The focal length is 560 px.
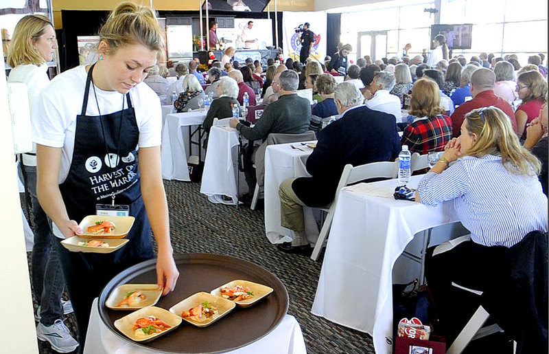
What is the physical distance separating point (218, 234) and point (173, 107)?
2647 mm

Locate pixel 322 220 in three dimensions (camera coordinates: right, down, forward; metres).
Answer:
(0.34, 0.31, 3.96)

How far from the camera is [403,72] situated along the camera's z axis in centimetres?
662

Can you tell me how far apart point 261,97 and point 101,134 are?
635cm

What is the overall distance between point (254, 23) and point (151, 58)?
14.9 metres

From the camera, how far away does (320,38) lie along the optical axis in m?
17.8

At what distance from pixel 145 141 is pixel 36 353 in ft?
2.98

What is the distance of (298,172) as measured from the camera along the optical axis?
3.83 meters

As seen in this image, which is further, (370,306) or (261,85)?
(261,85)

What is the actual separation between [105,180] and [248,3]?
1496 cm

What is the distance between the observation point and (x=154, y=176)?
1.66 metres

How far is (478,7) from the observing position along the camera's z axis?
1361 centimetres

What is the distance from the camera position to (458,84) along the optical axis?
6.31m

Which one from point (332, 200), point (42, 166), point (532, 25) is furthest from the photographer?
point (532, 25)

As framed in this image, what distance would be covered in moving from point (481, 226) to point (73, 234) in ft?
5.41

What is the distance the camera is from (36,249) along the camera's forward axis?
2.38m

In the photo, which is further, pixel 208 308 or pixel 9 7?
pixel 9 7

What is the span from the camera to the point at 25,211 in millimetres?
4691

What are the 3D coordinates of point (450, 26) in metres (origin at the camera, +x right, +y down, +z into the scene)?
(3.58, -3.06, 11.34)

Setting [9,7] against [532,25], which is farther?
[532,25]

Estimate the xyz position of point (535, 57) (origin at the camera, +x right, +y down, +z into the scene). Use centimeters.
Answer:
(352, -161, 752)

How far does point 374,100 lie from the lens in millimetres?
4422

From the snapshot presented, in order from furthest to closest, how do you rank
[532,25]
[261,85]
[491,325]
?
[532,25] → [261,85] → [491,325]
